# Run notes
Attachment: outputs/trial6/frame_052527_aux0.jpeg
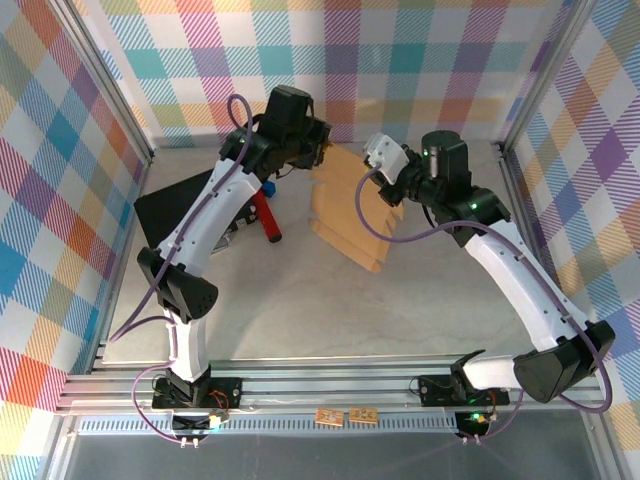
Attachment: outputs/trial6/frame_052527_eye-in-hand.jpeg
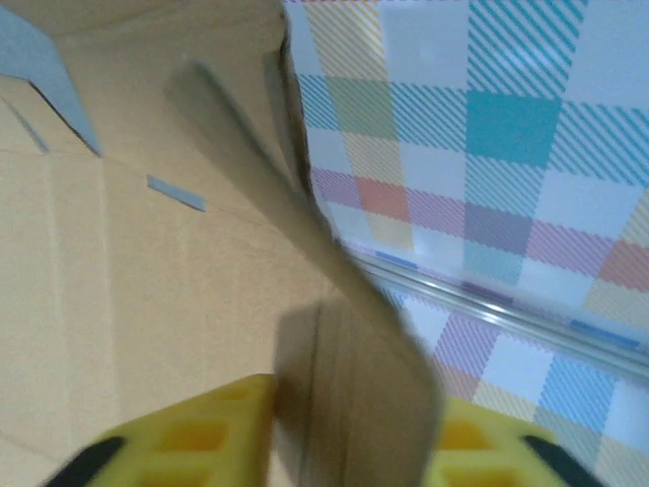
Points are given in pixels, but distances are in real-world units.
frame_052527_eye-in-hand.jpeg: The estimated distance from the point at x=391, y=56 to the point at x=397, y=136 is 11.2 cm.
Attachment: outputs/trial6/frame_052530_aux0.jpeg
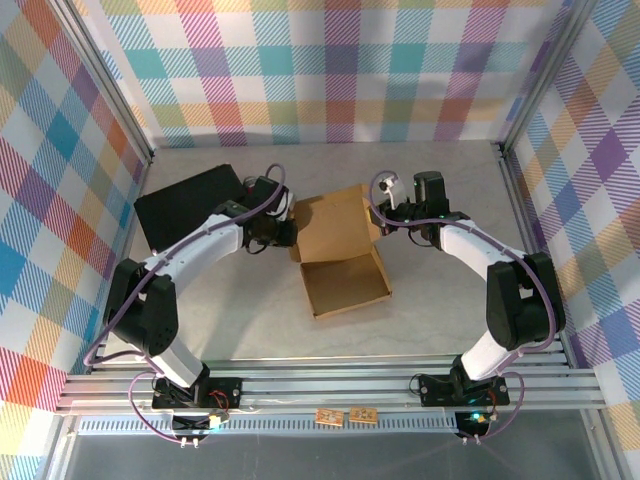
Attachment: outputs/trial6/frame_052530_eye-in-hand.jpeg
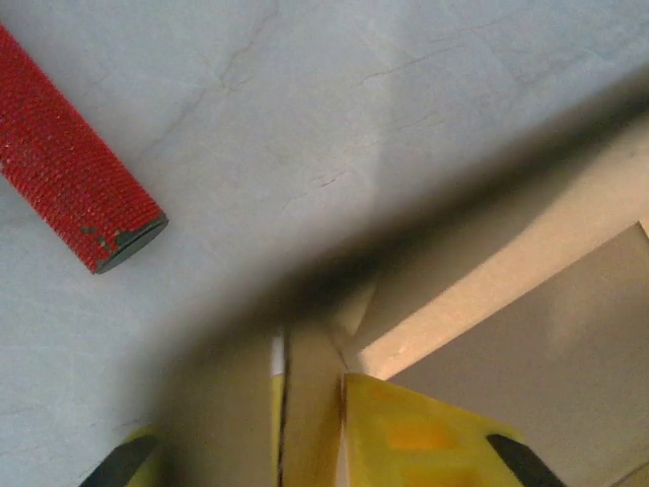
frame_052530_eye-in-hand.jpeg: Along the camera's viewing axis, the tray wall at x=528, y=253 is 22.9 cm out.
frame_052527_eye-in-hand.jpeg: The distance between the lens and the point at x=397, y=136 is 50.7 cm.
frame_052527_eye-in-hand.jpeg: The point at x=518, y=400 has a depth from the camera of 62.9 cm.
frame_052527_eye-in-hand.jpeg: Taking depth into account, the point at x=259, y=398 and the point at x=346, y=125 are 50.0 cm apart.
